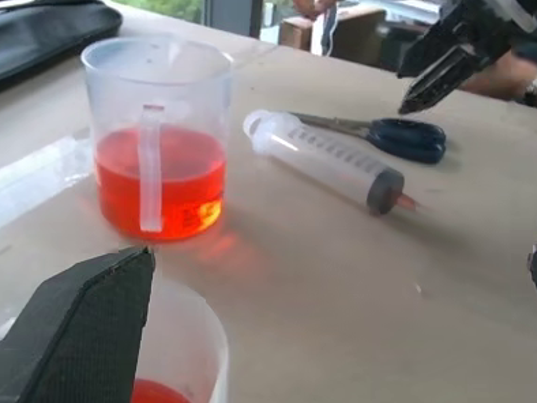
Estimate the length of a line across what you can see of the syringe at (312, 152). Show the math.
Physical span ≈ 16.2 cm
Opposite edges: (246, 118), (417, 206)
Span in the image = √((417 - 246)² + (206 - 118)²) = 192 px
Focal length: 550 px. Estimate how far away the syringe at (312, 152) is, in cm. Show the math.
Depth = focal length × physical span / span in the image = 550 × 16.2 / 192 = 46.4 cm
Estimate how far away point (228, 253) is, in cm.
33.0
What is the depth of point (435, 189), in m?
0.438
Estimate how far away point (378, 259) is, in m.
0.350
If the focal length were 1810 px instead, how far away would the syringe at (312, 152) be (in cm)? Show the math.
Depth = focal length × physical span / span in the image = 1810 × 16.2 / 192 = 152.7 cm
